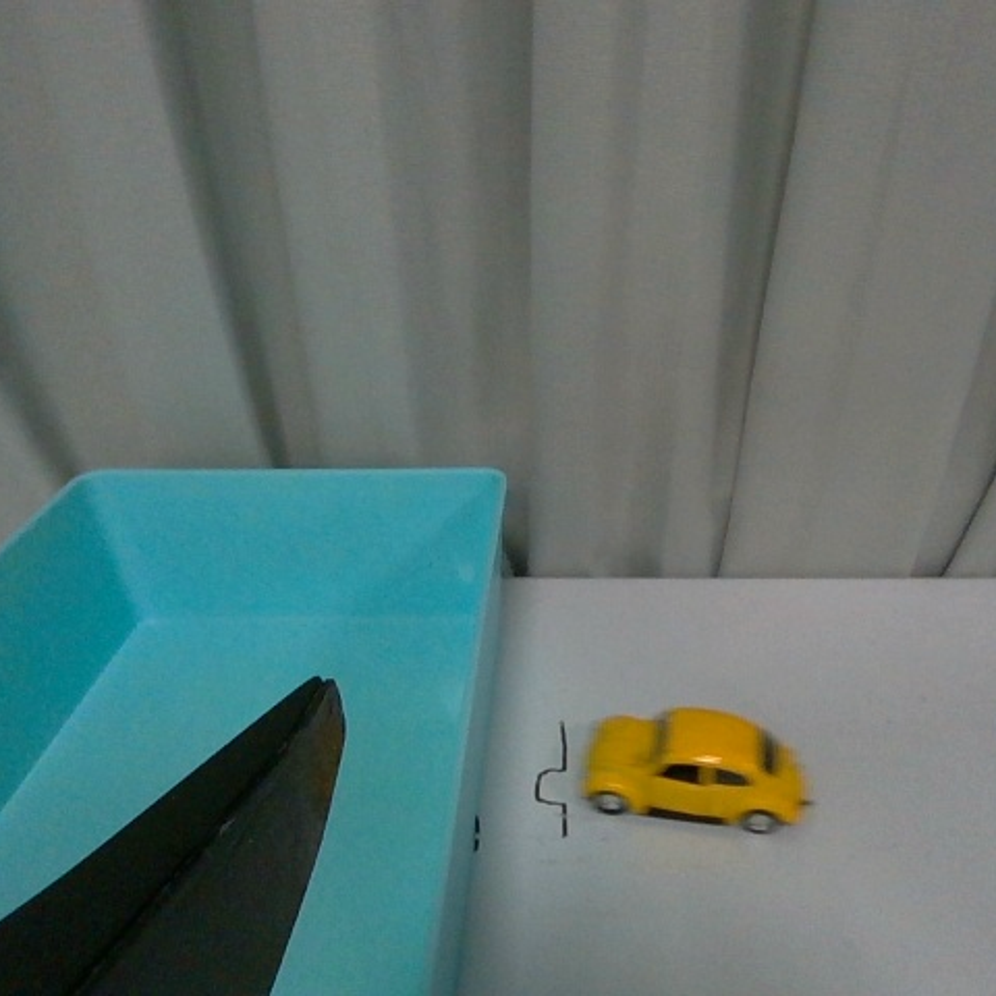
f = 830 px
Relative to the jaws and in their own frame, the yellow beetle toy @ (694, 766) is two inches to the right, nine inches down and eight inches forward.
